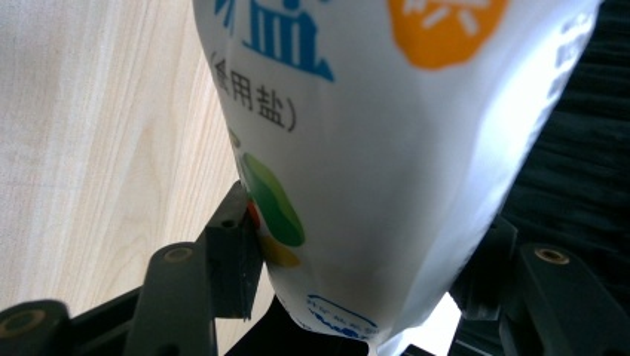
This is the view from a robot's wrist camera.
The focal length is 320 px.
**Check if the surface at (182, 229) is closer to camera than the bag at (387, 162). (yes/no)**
No

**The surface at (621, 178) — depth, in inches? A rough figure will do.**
62 in or so.

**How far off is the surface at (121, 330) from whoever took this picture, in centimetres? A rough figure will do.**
Roughly 6 cm.

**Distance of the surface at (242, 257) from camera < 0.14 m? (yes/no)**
Yes

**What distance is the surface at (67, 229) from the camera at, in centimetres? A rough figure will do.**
Somewhere near 16 cm.

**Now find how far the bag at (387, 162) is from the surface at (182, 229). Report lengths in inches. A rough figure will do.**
About 9 in, straight-line.

